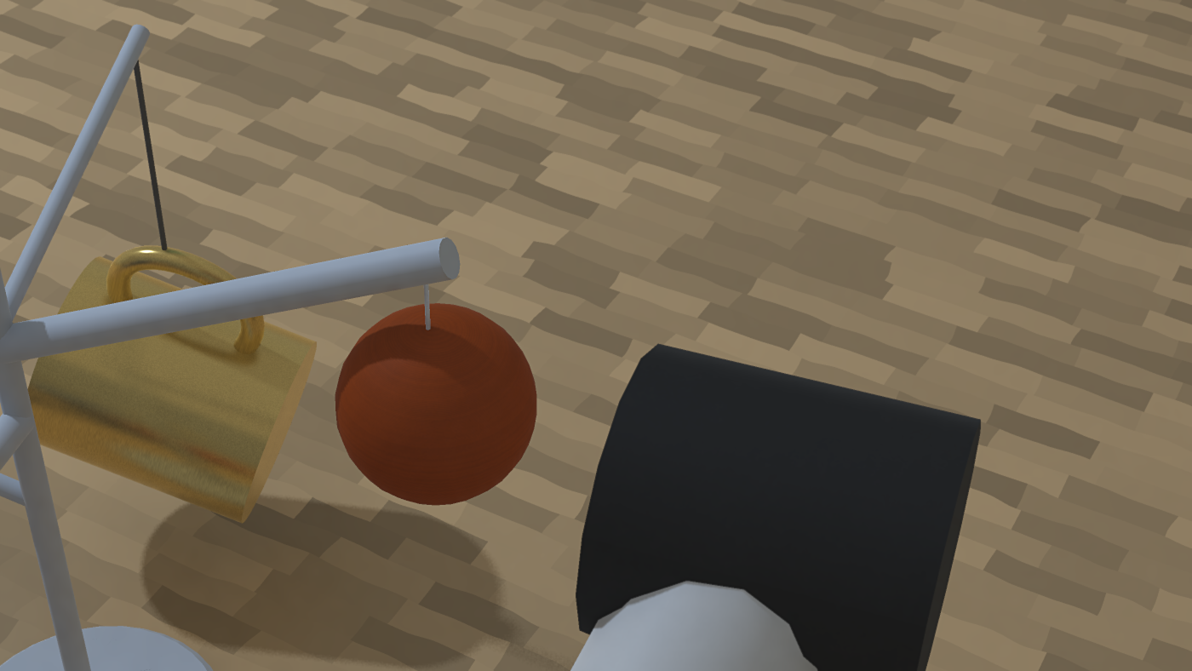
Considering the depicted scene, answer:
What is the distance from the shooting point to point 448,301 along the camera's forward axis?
1046 millimetres

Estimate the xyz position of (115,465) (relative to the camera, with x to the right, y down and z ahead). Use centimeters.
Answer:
(-20.5, 5.5, 83.5)

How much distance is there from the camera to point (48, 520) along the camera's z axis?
72.7 cm

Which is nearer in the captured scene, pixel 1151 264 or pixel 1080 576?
pixel 1080 576

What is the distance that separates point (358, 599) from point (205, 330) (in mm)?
145

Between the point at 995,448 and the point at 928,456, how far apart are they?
595 millimetres

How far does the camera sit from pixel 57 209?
0.696m

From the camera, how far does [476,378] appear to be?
61.9 cm

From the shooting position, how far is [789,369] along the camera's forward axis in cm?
101.0

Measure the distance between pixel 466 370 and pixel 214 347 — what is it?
0.239m

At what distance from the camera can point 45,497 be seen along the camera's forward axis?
28.34 inches

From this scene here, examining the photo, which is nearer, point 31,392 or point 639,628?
point 639,628

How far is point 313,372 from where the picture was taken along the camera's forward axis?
1000mm

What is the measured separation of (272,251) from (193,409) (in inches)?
10.67

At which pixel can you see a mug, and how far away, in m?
[174, 391], 0.815 m

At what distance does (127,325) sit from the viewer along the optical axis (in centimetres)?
64.7

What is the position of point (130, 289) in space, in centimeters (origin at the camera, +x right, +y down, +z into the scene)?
(-19.7, -2.0, 82.5)

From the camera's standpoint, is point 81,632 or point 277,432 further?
point 277,432
